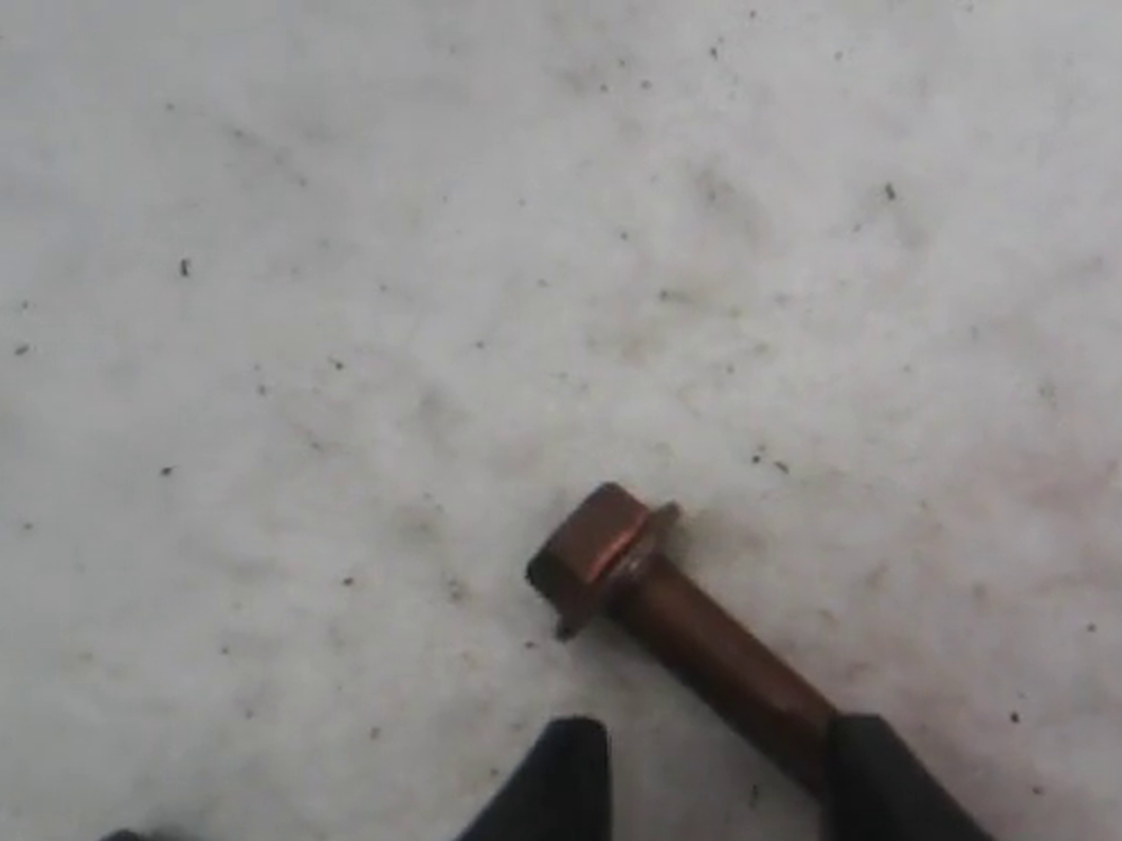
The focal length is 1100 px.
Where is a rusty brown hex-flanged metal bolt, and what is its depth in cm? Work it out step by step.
Position in the image: (605, 563)
Edge pixels: (556, 533), (830, 701)
Size in pixels = √((830 − 556)² + (701 − 533)²) = 321 px
True size ≈ 3.7 cm
Depth = focal length × true size / size in pixels = 1100 × 3.7 / 321 = 12.7 cm
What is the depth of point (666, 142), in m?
0.131
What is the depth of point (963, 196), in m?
0.130
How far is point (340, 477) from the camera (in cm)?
13.4
